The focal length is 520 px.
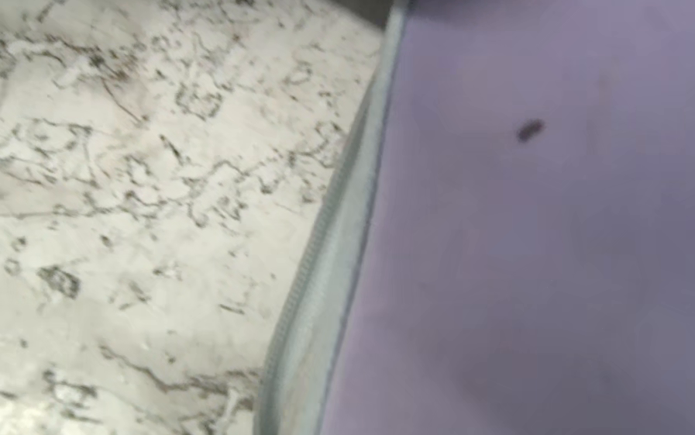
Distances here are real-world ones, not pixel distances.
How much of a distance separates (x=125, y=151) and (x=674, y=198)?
11.7 centimetres

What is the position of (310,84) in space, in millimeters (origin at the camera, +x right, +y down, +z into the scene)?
(-11, -31, 136)

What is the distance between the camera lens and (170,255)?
0.12 meters

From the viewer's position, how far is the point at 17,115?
129mm

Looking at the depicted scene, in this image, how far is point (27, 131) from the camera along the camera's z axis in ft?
0.42

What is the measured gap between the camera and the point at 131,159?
127 millimetres

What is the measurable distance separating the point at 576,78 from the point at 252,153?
0.07 m

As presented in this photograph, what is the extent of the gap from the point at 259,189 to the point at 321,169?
1.6 centimetres

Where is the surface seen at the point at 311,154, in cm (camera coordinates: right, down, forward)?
(-1.0, -1.4, 13.0)

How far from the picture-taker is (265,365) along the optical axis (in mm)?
113

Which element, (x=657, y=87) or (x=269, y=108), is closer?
(x=657, y=87)

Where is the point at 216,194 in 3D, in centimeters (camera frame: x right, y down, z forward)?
(-3.3, -0.5, 12.6)

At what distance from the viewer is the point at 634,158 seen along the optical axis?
0.10m

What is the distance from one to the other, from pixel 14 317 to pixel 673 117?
0.468 feet

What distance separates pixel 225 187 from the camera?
12.6 centimetres

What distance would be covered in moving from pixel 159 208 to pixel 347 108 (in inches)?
2.06

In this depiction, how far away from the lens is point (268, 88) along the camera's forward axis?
135 millimetres

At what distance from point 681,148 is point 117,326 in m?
0.12

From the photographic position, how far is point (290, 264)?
0.12 meters

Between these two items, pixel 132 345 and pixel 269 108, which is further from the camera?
pixel 269 108
